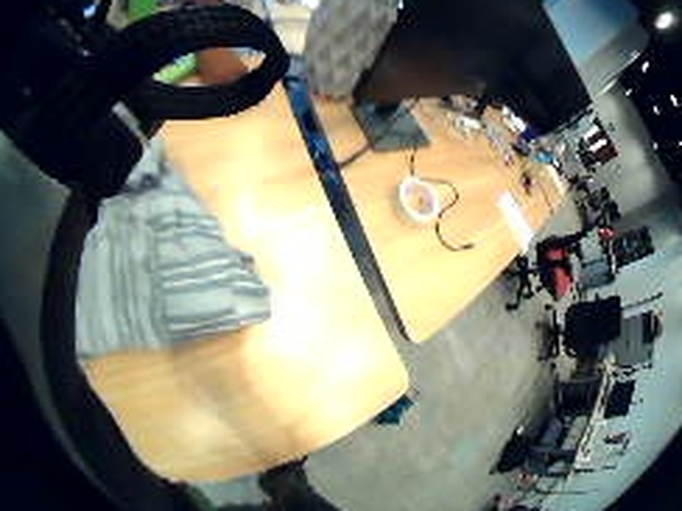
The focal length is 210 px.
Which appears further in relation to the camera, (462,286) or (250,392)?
(462,286)

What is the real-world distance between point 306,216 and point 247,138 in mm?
180

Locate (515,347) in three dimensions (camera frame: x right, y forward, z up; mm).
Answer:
(1438, 1427, -845)

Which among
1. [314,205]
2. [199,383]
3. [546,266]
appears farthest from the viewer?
[546,266]

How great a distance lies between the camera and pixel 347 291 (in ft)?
1.087

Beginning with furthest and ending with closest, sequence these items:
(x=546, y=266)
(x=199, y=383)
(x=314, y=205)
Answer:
1. (x=546, y=266)
2. (x=314, y=205)
3. (x=199, y=383)

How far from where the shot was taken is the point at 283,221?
31.8 cm

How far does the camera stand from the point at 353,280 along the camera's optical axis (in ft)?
1.107

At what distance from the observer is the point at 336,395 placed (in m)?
0.290

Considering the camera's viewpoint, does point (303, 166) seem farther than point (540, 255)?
No

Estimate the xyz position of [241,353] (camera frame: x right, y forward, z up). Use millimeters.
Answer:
(-132, 268, -134)

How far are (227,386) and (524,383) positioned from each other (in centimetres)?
226.2

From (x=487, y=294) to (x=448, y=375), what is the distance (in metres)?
0.717

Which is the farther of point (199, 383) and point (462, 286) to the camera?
point (462, 286)

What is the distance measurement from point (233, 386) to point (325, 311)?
0.550 ft

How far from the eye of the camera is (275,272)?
0.301 metres

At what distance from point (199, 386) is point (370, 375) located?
0.240m

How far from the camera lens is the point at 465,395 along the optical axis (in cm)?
119.9

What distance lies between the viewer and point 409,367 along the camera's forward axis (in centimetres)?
116.8

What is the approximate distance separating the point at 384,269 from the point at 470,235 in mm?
295

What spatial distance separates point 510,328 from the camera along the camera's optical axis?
1.467m

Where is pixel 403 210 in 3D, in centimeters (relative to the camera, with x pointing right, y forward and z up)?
(13.3, 43.9, 9.3)

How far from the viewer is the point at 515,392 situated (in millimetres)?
1297
